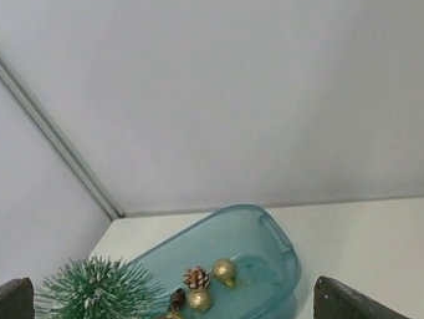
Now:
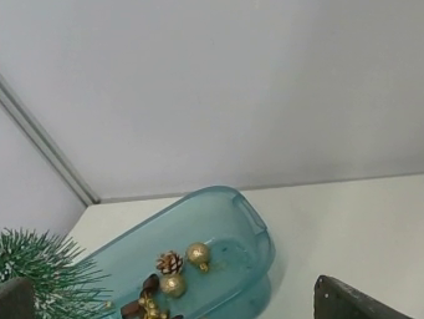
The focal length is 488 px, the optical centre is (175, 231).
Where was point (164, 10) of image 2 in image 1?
[195, 37]
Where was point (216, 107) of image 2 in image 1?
[243, 128]
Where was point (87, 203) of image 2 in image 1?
[113, 217]
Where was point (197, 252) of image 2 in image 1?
[223, 268]
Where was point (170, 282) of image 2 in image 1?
[197, 296]
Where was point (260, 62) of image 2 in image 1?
[287, 87]
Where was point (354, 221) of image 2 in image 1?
[378, 240]
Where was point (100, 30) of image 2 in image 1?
[131, 54]
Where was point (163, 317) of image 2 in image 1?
out of view
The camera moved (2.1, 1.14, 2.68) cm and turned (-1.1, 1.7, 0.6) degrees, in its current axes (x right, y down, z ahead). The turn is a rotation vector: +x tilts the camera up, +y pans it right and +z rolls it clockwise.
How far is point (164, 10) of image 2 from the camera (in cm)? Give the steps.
Match in image 1: (195, 37)
Lens distortion: small
Without the rotation = (195, 37) rotated by (1.1, -1.7, -0.6) degrees = (179, 26)
Disparity in y = 26 - 10 = 16 px
Pixels from centre = 26 - 231 = -205 px
Depth = (focal length * move down - pixels from centre * move ahead) / disparity = (488 * 1.14 - (-205) * 2.68) / 16 = (556.32 - (-549.4)) / 16 = 1105.72 / 16 = 69.1 cm
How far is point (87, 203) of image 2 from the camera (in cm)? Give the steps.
Match in image 1: (113, 217)
Lens distortion: small
Without the rotation = (113, 217) rotated by (1.1, -1.7, -0.6) degrees = (98, 208)
Disparity in x = 98 - 87 = 11 px
Pixels from centre = 98 - 175 = -77 px
Depth = (focal length * move right - pixels from centre * move ahead) / disparity = (488 * 2.1 - (-77) * 2.68) / 11 = (1024.8 - (-206.36)) / 11 = 1231.16 / 11 = 111.9 cm
